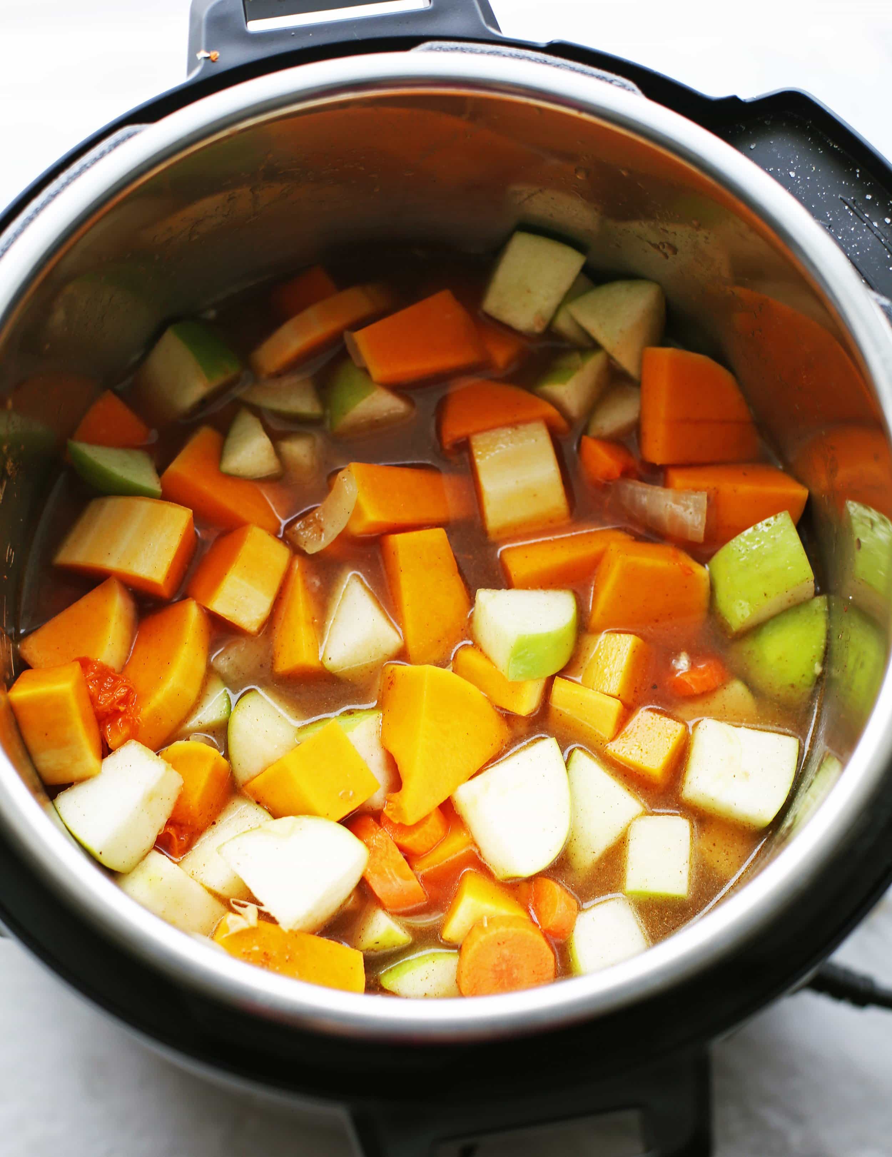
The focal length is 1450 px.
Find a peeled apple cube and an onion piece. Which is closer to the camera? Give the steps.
Peeled apple cube: at (299, 868), depth ≈ 36.2 cm
Onion piece: at (663, 508), depth ≈ 40.4 cm
Comparison: 36.2 < 40.4
Closer to the camera: peeled apple cube
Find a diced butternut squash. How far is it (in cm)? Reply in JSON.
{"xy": [434, 735], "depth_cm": 38.0}
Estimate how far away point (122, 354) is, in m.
0.402
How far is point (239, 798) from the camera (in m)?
0.385
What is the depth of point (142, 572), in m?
0.387
